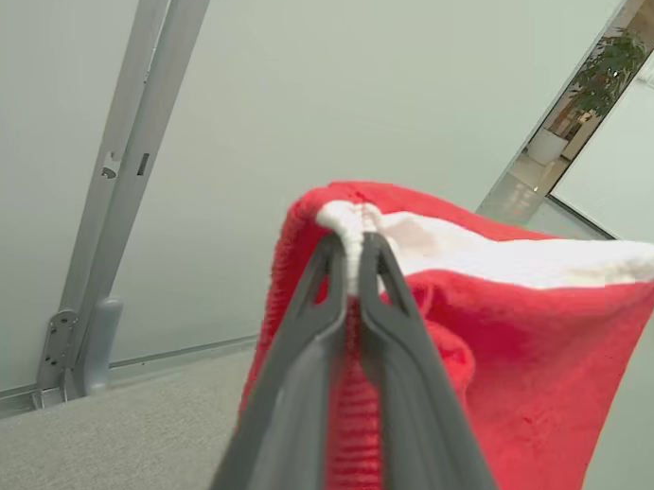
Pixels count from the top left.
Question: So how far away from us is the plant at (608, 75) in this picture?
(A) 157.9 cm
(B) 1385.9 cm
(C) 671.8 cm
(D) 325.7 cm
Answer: D

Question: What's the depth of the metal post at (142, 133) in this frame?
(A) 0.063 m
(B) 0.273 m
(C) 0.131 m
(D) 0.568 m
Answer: D

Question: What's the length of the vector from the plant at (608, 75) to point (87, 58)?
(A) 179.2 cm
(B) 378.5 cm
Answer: B

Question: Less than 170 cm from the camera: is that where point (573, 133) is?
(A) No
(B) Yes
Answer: A

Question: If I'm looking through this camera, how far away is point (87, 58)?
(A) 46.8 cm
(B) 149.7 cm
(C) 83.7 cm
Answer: A

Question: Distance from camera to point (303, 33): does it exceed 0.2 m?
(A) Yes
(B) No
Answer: A

